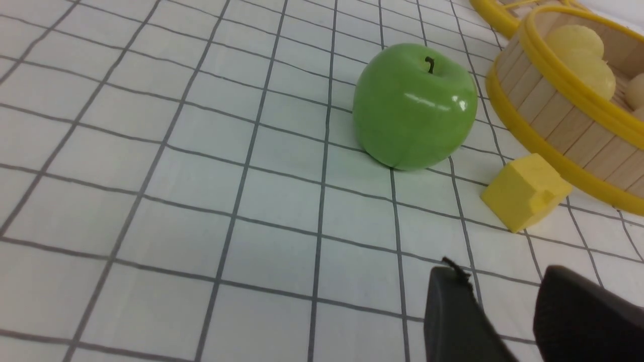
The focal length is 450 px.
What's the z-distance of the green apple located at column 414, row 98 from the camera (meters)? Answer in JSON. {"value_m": 0.263}
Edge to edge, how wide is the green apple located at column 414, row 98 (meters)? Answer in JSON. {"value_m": 0.076}
